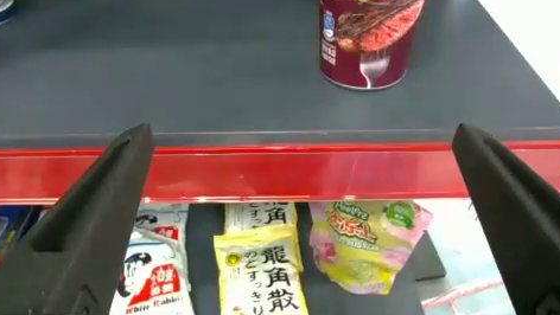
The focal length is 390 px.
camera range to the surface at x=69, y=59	33 cm
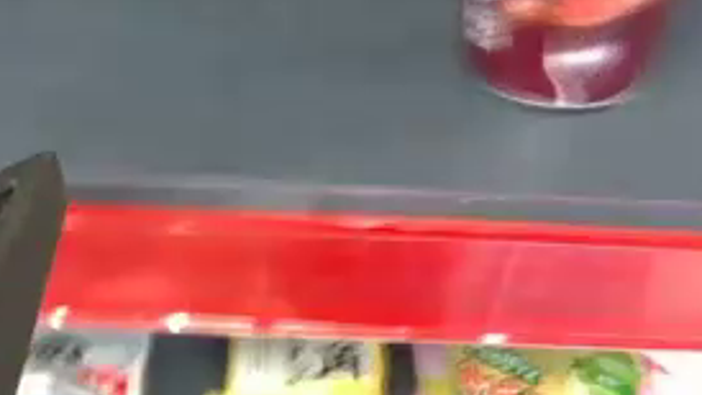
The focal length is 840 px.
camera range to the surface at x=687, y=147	33 cm
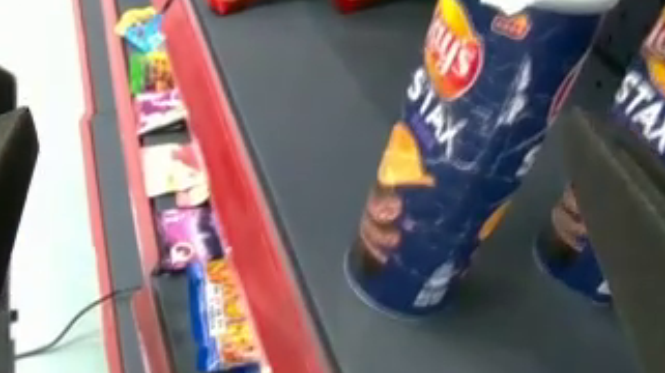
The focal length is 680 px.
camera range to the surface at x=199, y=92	54 cm
